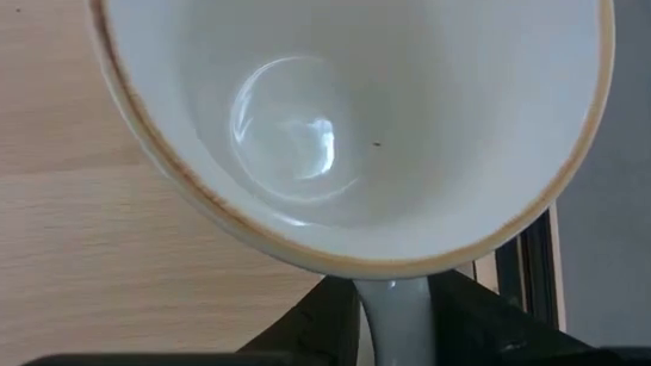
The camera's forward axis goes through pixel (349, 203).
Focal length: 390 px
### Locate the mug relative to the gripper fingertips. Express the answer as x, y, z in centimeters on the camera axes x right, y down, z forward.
(-0.6, -4.1, 0.7)

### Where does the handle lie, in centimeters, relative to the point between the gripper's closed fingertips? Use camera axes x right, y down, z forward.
(-0.1, 0.3, -2.5)

